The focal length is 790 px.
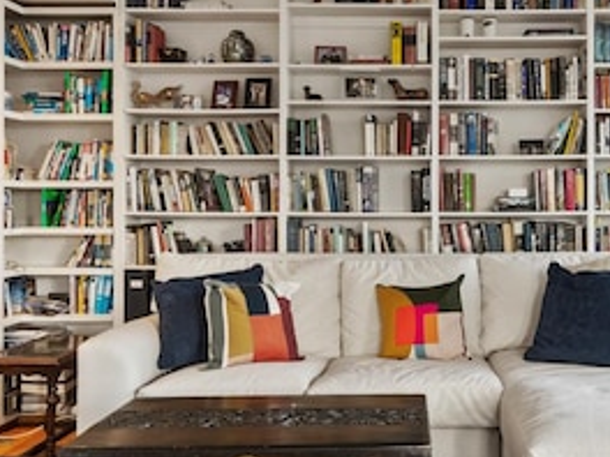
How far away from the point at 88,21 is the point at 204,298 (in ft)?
6.81

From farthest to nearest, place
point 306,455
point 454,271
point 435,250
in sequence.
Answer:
point 435,250 → point 454,271 → point 306,455

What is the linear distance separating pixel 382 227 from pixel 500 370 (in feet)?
5.31

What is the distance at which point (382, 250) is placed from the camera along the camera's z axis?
4537mm

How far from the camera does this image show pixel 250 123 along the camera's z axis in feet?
15.2

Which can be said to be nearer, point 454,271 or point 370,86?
point 454,271

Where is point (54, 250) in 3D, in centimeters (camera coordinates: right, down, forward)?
(-138, 13, 488)

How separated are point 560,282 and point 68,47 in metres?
3.02

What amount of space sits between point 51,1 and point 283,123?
1.40 meters

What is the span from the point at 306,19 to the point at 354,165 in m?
0.88

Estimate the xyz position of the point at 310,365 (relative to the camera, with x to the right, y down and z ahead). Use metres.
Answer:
(0.04, 0.58, 3.36)

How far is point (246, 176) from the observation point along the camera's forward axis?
4788mm

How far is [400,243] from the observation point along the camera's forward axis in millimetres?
4579

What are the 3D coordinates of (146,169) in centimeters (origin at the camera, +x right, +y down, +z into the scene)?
(-85, -32, 472)

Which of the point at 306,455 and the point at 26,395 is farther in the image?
the point at 26,395

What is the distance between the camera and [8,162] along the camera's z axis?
4.73 meters

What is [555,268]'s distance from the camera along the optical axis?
11.1ft

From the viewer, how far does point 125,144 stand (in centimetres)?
465

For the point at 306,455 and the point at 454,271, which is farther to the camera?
the point at 454,271

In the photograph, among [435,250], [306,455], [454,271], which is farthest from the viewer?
[435,250]

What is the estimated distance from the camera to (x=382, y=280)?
3.69 meters

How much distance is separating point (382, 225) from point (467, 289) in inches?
43.0

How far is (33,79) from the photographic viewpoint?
16.0 feet
